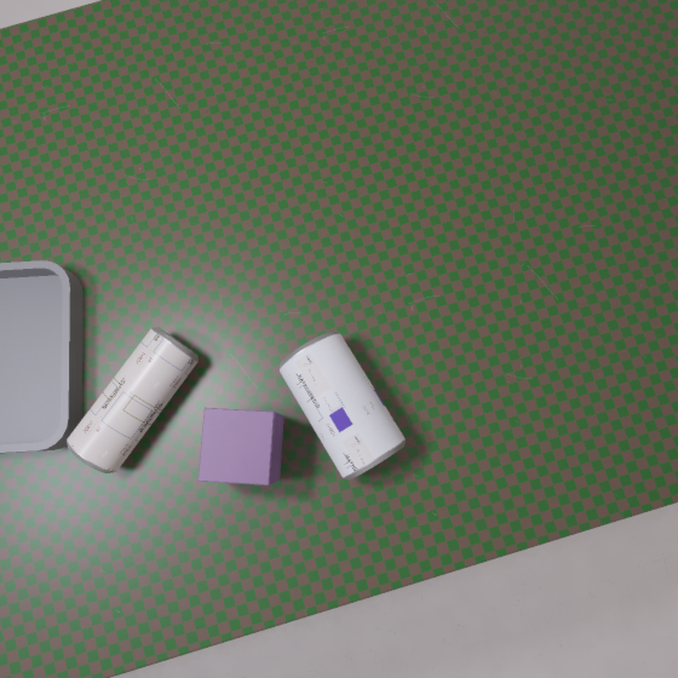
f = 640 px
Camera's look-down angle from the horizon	81°
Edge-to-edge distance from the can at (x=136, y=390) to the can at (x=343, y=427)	3.1 inches
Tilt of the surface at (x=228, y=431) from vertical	90°
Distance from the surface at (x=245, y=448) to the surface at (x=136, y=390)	4.7 inches
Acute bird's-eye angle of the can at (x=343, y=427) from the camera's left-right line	59°
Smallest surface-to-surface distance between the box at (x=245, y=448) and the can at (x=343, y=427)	0.8 inches
